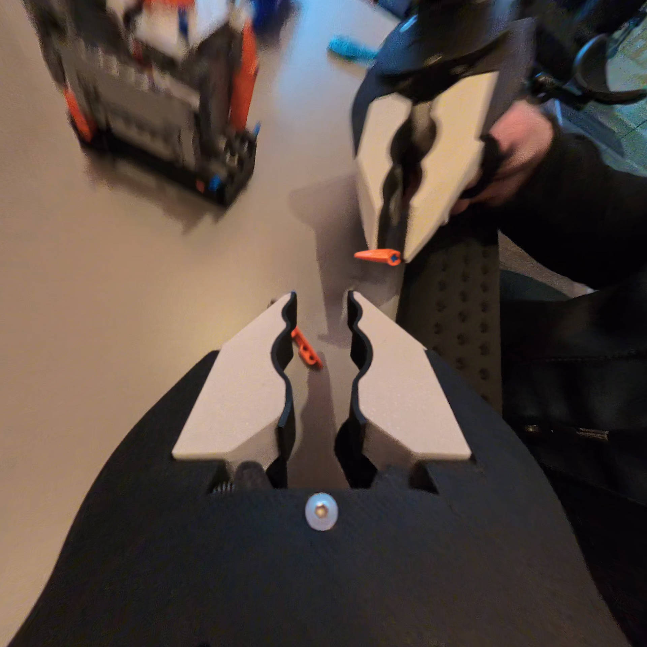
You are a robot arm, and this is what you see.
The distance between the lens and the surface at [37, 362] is 14.9 centimetres.
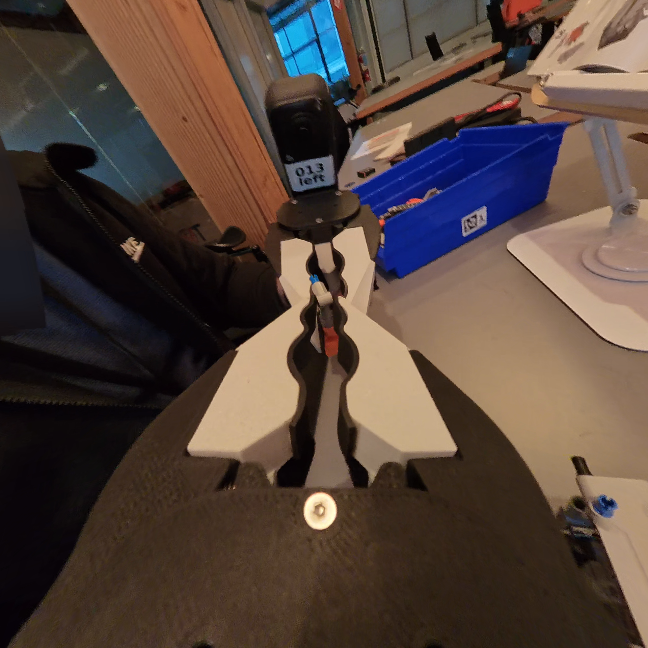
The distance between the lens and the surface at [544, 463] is 20.0 centimetres.
